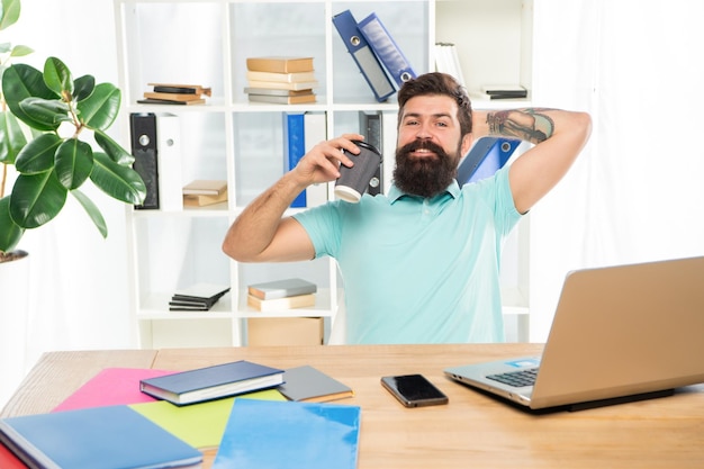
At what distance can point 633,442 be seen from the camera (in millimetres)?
1435

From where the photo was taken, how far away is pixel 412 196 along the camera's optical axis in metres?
2.50

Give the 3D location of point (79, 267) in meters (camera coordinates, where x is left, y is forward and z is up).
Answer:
(1.17, 3.99, -0.14)

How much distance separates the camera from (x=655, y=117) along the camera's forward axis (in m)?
3.84

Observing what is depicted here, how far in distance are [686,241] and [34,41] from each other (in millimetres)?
2801

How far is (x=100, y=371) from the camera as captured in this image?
1.79m

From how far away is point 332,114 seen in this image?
358 cm

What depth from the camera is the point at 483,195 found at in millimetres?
2500

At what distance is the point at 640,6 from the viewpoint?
12.3ft

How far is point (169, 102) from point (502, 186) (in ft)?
5.20

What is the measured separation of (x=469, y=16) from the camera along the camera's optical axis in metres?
3.78

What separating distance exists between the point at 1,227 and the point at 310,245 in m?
1.19

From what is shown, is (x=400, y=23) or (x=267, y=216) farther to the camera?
(x=400, y=23)

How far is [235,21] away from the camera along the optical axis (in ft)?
12.7

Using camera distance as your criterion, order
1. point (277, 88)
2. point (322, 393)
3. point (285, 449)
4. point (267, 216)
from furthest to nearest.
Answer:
point (277, 88) → point (267, 216) → point (322, 393) → point (285, 449)

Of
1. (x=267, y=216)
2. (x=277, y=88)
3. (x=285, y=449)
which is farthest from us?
(x=277, y=88)

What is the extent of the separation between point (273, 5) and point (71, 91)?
113 cm

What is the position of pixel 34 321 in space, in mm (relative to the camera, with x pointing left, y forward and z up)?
(1307, 3834, -356)

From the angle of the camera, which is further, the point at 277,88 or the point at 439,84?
the point at 277,88

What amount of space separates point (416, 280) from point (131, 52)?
192 cm

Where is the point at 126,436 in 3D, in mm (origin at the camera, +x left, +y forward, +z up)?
(338, 1398, -304)

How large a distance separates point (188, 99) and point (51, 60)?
0.69 metres

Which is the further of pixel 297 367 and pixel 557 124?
pixel 557 124
